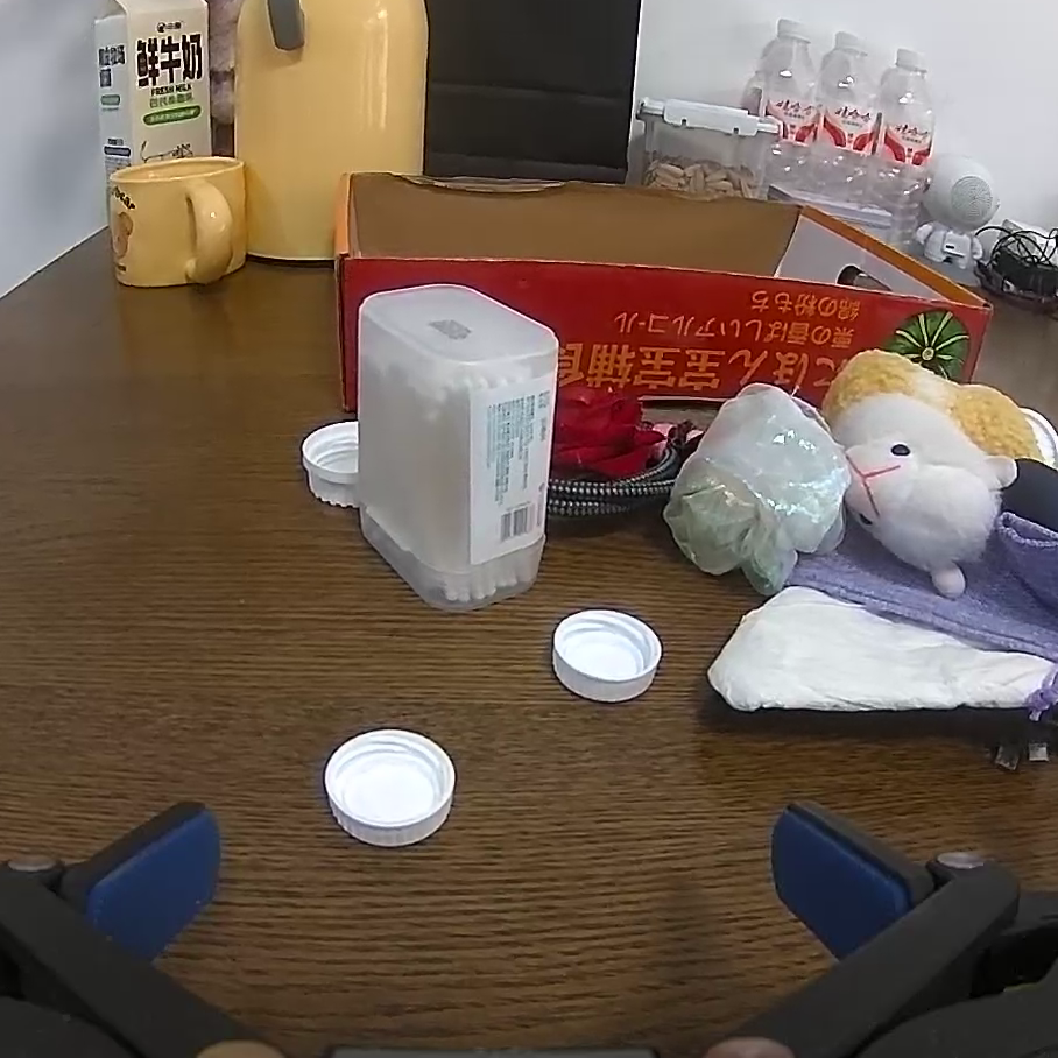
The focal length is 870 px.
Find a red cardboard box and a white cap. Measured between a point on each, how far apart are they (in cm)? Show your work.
Red cardboard box: pixel (668, 298), depth ≈ 35.8 cm
White cap: pixel (389, 782), depth ≈ 19.9 cm
Difference across the image ≈ 19.9 cm
Depth difference = 35.8 - 19.9 = 15.9 cm
Total distance = √(difference across the image² + depth difference²) = √(19.9² + 15.9²) = 25.5 cm
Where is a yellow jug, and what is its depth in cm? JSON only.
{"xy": [331, 25], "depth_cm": 47.5}
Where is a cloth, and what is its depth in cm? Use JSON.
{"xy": [810, 650], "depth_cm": 22.6}
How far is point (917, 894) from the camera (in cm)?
9.4
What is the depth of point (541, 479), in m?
0.25
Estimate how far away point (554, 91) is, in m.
0.63
